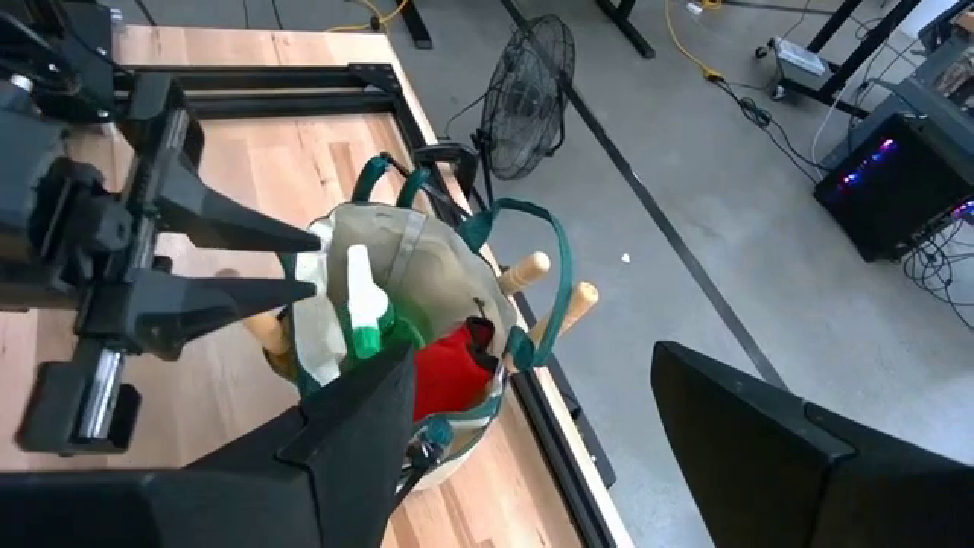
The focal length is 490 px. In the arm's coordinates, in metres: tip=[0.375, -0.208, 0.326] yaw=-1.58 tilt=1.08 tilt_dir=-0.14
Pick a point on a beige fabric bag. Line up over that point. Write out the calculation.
Beige fabric bag: pixel (413, 267)
Going straight down, the gripper lands: below the picture
Offset right in the picture ≈ -0.026 m
Offset up in the picture ≈ 0.207 m
Picture right, in the arm's axes = (cos(yaw), sin(yaw)) = (cos(-1.58), sin(-1.58)) = (-0.009, -1.000)
Picture up, in the arm's axes = (-sin(yaw), cos(yaw)) = (1.000, -0.009)
Move = offset right × picture right + offset up × picture up = -0.026 × (-0.009, -1.000) + 0.207 × (1.000, -0.009) = (0.207, 0.024) m
Target = tip + move = (0.375, -0.208) + (0.207, 0.024) = (0.582, -0.184) m
Length of the move = √(0.207² + 0.024²) = 0.208 m
Lined up already (within 0.02 m)? 0.208 ≥ 0.02, so no
